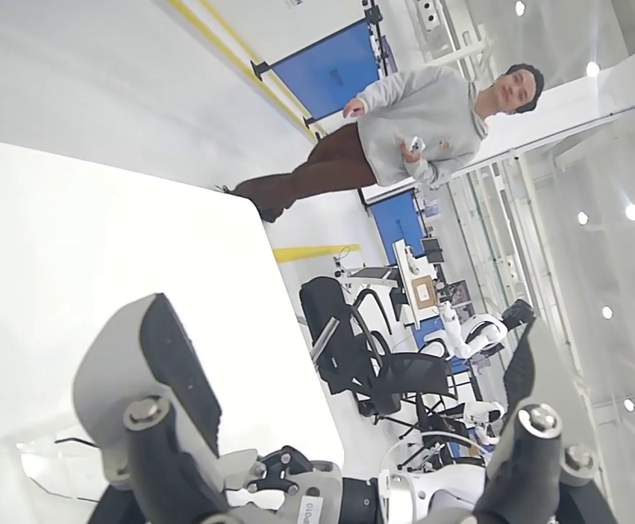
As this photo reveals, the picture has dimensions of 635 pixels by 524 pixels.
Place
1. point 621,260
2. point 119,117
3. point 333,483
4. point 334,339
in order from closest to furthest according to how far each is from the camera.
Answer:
point 333,483 < point 334,339 < point 119,117 < point 621,260

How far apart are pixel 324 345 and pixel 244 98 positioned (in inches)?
96.23

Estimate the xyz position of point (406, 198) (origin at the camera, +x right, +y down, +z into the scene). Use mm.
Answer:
(1547, -1089, 6230)

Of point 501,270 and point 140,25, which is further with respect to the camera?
point 501,270

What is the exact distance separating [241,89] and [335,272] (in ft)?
5.820

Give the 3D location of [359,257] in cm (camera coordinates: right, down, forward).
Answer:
(60.2, -5.5, 507.0)

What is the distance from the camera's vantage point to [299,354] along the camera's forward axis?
722mm

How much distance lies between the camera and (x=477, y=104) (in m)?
1.667

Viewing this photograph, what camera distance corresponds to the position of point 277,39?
321.2 cm

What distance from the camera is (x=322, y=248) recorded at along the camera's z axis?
378.0cm

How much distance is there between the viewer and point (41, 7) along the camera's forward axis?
1362 mm

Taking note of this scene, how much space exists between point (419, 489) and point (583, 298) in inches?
231.42

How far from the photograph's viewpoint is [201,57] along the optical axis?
253.0 cm

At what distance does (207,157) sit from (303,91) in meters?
2.349

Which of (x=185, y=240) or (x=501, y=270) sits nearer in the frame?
(x=185, y=240)

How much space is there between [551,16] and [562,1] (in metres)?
0.199

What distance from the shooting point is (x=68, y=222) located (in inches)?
13.97

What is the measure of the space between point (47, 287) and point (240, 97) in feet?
9.859

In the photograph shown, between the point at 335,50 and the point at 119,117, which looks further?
the point at 335,50

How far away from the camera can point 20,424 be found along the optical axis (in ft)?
0.826

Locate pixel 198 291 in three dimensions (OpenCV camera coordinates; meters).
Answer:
(-0.162, 0.041, 0.500)

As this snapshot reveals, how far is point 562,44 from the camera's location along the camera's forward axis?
12.485 feet

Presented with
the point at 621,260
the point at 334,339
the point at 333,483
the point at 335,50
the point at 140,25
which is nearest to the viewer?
the point at 333,483
